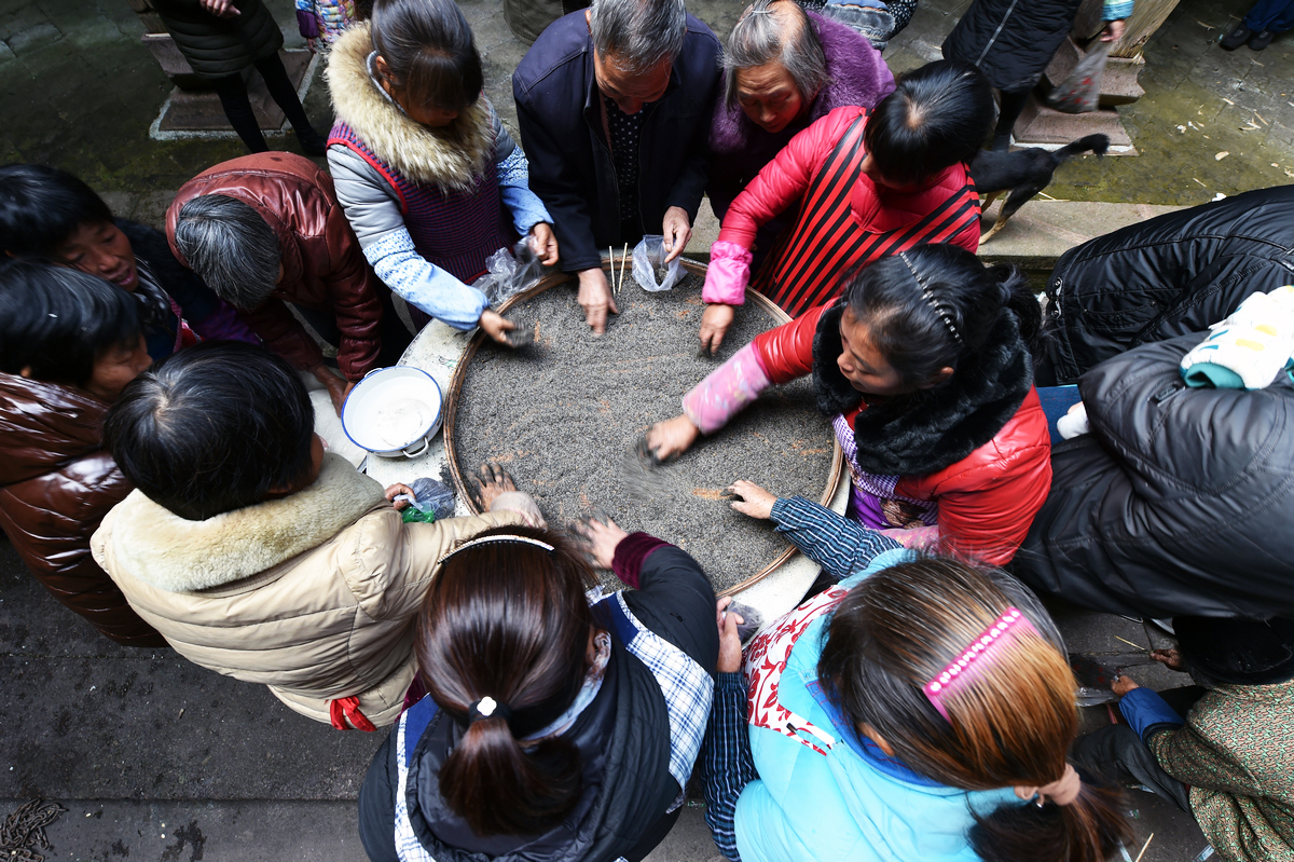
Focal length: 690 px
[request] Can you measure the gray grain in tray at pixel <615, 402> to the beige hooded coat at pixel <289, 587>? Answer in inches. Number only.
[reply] 28.7
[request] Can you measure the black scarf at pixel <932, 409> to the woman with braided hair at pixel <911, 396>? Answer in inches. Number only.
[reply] 1.8
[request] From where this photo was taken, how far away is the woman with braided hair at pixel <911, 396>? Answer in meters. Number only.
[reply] 1.211
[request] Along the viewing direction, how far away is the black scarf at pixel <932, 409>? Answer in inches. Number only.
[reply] 46.5
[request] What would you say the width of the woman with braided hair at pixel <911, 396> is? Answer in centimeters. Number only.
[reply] 50.4
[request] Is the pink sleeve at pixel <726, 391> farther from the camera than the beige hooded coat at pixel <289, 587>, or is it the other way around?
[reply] pink sleeve
